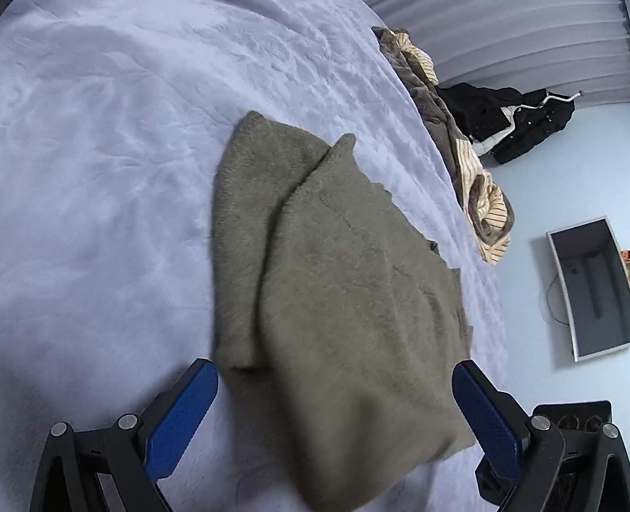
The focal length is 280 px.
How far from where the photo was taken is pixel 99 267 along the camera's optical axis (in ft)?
0.305

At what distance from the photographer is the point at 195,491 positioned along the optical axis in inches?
3.40

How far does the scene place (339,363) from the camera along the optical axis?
17.3 centimetres

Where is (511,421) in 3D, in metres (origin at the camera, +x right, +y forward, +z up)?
(0.059, 0.060, -0.049)

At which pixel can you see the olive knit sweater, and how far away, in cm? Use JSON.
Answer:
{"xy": [346, 297], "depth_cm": 20.2}

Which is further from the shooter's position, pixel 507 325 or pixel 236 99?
pixel 507 325

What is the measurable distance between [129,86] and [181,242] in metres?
0.098

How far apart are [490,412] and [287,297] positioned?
11.9 centimetres

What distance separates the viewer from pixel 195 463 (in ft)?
0.310

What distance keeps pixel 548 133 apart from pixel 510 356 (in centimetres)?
150.1

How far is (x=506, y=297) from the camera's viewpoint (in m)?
1.315

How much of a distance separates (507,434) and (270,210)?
161mm

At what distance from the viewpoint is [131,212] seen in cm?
11.0

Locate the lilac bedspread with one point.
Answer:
(78, 195)

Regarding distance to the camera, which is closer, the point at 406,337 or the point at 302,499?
the point at 302,499

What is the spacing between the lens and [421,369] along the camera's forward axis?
244 mm

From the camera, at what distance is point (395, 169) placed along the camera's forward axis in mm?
355

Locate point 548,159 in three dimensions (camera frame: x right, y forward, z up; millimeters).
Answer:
(1547, 1370, 698)

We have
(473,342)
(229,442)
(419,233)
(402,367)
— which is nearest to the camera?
(229,442)
